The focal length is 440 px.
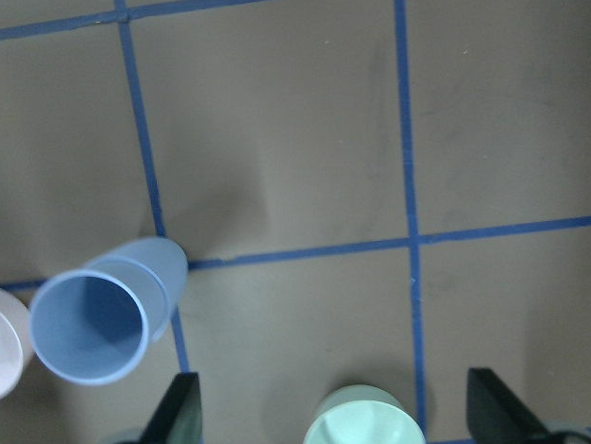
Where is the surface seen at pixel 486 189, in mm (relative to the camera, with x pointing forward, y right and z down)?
(413, 180, -31)

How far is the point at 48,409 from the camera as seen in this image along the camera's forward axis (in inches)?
18.94

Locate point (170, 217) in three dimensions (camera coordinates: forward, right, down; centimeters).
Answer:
(42.7, -12.1, -0.4)

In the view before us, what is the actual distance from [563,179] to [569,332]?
0.16 metres

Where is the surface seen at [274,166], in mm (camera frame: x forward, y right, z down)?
(413, -20, -52)

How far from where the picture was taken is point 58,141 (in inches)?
16.24

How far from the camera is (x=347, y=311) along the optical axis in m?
0.45

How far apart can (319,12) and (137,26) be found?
16.1 centimetres

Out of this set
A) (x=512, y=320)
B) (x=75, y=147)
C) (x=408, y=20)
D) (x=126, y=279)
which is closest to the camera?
(x=126, y=279)

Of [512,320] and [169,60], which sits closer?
[169,60]

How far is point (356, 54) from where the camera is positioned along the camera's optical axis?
1.272 feet

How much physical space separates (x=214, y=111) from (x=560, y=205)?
1.104ft

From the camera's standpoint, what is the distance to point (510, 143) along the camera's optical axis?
1.319ft

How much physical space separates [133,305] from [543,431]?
35.5 centimetres

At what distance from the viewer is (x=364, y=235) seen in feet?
1.40

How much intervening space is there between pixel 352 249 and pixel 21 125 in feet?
1.09

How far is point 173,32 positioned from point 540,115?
1.107 feet

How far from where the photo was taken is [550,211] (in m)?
0.42

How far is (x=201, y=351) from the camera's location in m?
0.46

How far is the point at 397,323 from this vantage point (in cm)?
44.7

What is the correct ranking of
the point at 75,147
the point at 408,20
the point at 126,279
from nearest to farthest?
the point at 126,279, the point at 408,20, the point at 75,147

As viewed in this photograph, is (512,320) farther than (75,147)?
Yes
